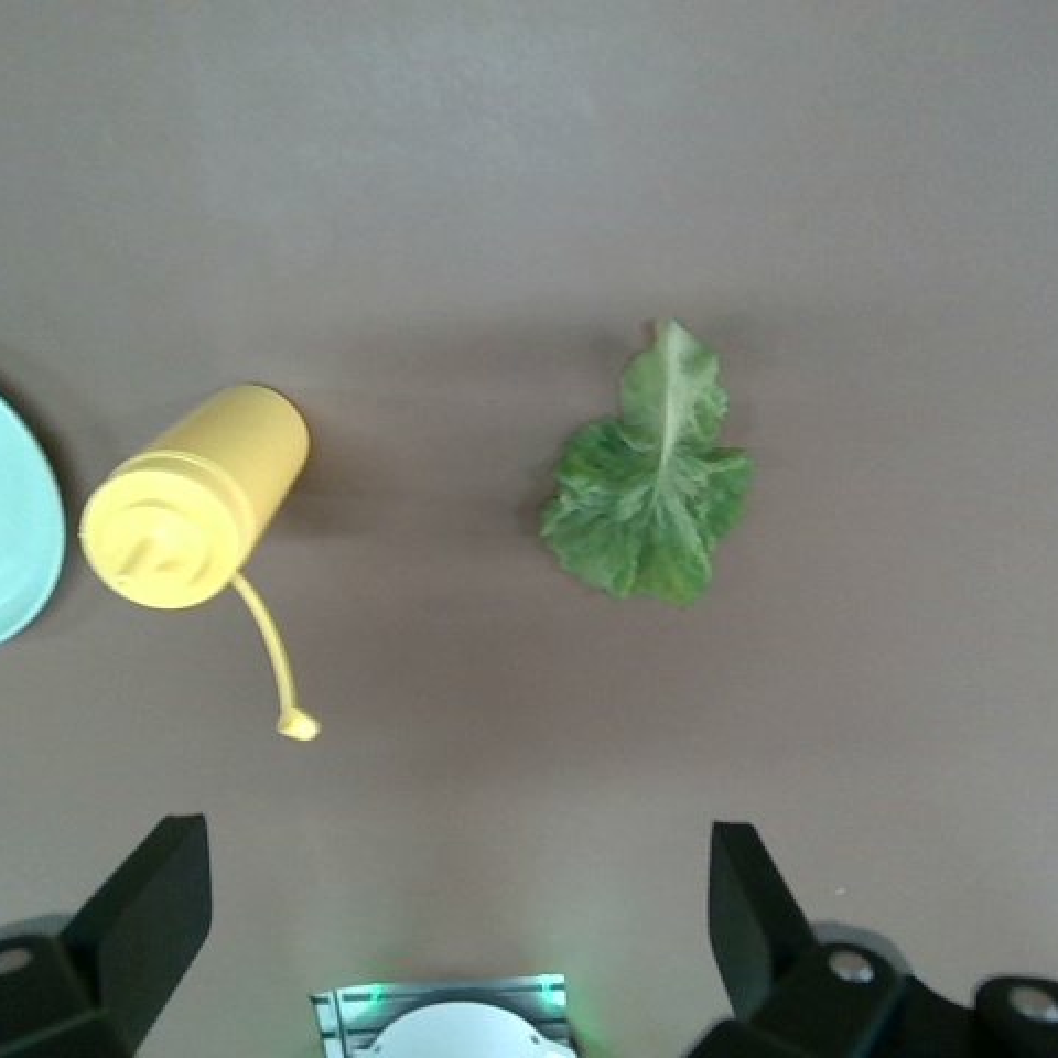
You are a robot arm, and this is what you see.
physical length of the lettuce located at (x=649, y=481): 0.16 metres
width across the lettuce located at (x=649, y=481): 0.11 metres
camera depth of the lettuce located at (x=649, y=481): 0.50 metres
